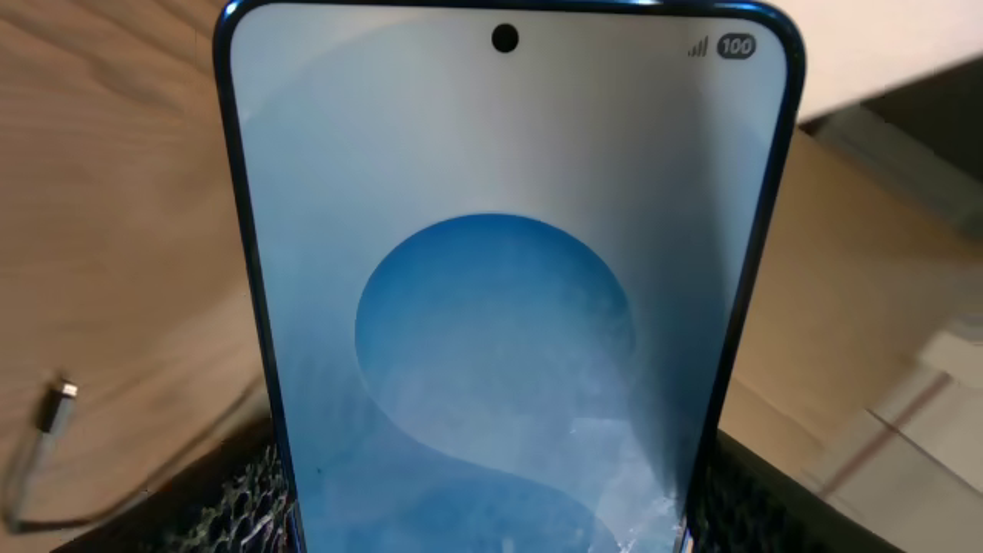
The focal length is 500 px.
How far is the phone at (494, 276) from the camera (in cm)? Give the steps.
Actual span ≈ 7.5 cm
Endpoints: (249, 276), (753, 276)
Apparent span = 753 − 249 = 504 px
Distance = focal length × actual span ÷ apparent span = 500 × 7.5 ÷ 504 = 7.4 cm
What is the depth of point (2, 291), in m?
0.19
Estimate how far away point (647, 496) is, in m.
0.09
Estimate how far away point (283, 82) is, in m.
0.07
